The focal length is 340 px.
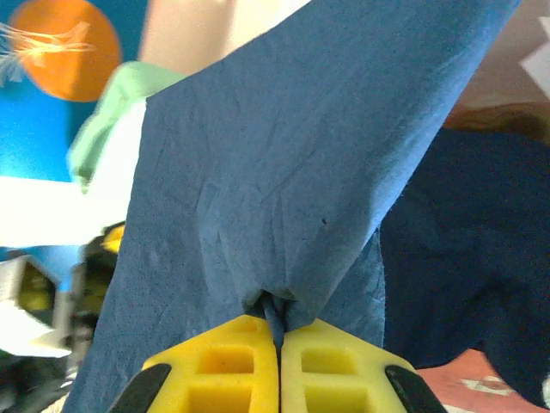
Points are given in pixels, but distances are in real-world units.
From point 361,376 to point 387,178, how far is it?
56 mm

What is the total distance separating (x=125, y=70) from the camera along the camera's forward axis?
0.449 m

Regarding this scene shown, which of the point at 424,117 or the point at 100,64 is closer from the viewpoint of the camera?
the point at 424,117

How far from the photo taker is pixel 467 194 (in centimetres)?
26.2

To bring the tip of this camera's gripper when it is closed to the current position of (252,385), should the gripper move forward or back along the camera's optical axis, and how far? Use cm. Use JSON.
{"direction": "back", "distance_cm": 3.6}

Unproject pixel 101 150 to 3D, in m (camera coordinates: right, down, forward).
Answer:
(-0.234, -0.077, 0.459)

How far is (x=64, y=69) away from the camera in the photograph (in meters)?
0.551

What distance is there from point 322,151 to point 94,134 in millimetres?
448

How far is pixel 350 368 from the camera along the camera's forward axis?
0.067 m

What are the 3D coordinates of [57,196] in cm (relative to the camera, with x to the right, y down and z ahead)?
(-39.1, -1.8, 60.5)

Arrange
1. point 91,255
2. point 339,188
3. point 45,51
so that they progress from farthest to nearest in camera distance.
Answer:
point 45,51 → point 91,255 → point 339,188

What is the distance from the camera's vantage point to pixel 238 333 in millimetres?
76

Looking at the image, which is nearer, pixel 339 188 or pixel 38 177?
pixel 339 188

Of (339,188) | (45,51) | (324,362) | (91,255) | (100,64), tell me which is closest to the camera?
(324,362)

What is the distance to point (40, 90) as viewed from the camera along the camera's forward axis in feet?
1.764

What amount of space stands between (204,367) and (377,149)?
2.84 inches

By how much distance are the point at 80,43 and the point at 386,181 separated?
0.634 meters

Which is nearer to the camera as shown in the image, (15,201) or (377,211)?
(377,211)

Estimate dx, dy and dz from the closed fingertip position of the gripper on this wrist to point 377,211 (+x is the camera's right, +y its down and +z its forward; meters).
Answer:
(0.029, -0.032, 0.003)

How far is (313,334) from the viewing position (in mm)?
76

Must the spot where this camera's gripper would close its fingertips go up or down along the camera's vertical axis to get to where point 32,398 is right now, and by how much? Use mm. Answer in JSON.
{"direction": "down", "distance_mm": 116}

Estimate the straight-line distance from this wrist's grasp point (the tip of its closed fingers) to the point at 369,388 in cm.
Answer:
3.9

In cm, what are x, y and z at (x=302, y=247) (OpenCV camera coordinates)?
(0.8, 1.1, 9.2)

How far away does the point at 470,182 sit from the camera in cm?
26.5

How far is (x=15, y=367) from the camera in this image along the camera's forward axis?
250 millimetres

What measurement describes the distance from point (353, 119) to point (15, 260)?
0.234 meters

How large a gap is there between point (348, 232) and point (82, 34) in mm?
638
